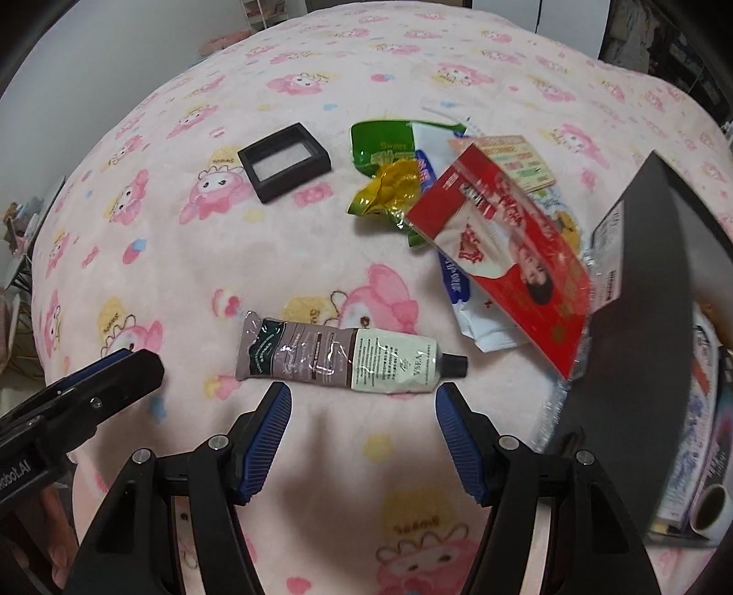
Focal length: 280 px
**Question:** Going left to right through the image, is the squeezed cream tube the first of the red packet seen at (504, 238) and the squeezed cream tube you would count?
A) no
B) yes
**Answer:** B

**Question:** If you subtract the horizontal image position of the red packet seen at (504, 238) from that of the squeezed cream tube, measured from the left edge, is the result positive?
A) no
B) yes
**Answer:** A

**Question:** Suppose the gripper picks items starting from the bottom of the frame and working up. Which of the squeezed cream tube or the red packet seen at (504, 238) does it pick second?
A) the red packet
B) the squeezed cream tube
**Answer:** A

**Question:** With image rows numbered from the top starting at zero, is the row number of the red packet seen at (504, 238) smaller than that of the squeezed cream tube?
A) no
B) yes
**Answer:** B

